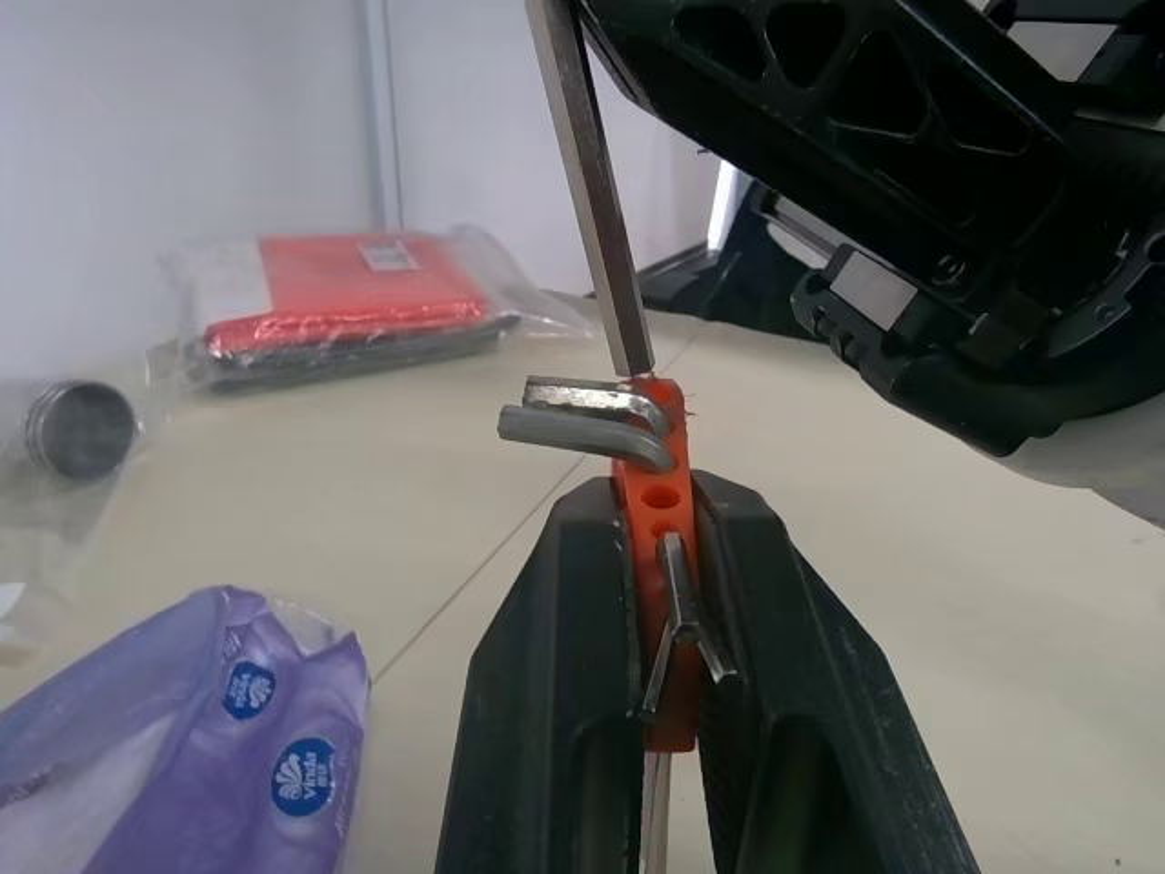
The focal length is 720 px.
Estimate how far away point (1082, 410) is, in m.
0.094
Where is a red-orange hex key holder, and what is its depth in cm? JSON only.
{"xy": [659, 547], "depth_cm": 7.7}
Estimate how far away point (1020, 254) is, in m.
0.085
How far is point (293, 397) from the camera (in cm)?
54.3
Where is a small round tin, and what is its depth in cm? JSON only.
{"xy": [82, 428], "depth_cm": 42.6}
